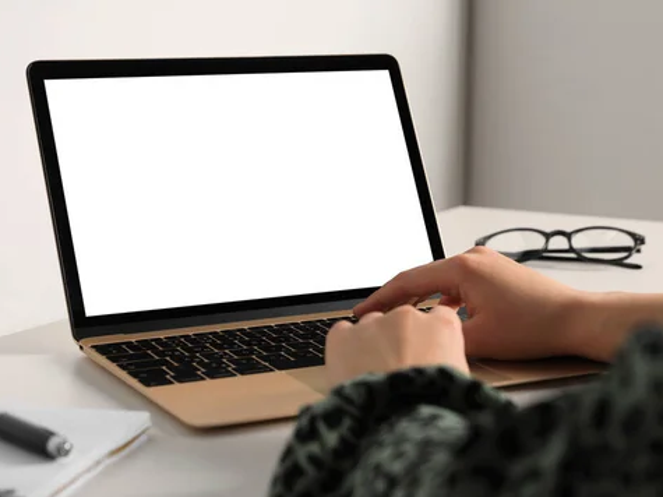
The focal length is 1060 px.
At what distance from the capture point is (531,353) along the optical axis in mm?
858

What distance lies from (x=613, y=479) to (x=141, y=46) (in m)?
2.00

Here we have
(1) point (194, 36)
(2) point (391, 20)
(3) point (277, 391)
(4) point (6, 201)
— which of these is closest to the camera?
(3) point (277, 391)

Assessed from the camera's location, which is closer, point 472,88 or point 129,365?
point 129,365

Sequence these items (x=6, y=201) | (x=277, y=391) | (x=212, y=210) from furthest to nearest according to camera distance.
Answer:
1. (x=6, y=201)
2. (x=212, y=210)
3. (x=277, y=391)

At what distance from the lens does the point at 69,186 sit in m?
0.92

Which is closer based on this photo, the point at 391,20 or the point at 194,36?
the point at 194,36

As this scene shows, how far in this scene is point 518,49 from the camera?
10.9ft

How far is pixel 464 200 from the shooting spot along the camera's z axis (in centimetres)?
357

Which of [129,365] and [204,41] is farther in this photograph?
[204,41]

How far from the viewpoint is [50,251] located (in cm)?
205

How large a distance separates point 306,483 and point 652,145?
2.87 meters

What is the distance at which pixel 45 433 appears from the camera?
604mm

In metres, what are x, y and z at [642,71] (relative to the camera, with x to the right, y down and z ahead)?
(0.91, -0.51, 3.11)

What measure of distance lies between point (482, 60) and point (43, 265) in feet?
6.09

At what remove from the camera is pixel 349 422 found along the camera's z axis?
19.2 inches

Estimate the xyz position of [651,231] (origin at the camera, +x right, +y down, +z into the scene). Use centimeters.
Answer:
(47, -3, 157)

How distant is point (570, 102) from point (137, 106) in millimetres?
2481

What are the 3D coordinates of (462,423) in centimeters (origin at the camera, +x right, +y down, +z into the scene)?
(6, 8, 47)

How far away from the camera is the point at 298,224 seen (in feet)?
3.39

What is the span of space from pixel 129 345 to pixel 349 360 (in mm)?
263

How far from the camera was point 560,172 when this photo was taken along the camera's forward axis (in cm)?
333

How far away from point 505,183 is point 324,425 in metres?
3.05
